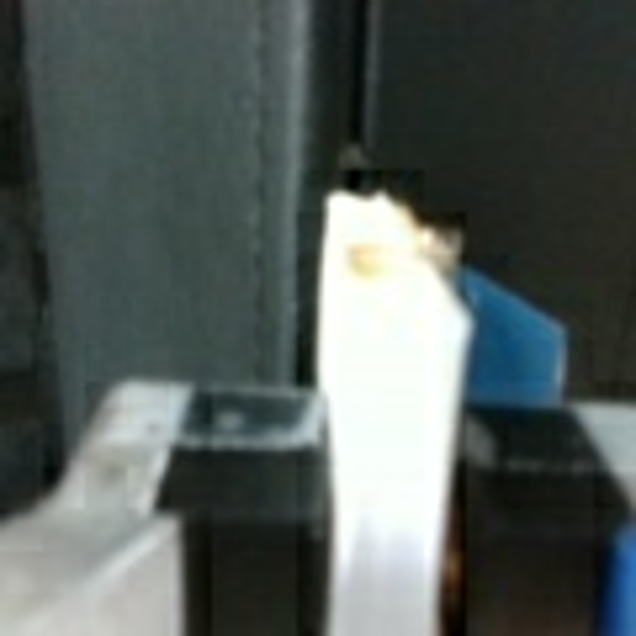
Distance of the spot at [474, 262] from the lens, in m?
0.075 m.
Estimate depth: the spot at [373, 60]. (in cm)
6.4 cm.
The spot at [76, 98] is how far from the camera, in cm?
14.1 cm.
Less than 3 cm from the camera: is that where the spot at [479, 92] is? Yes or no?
No.
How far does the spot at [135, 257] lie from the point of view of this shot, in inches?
4.5 in.
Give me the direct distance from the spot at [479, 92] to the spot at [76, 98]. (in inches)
3.7 in.
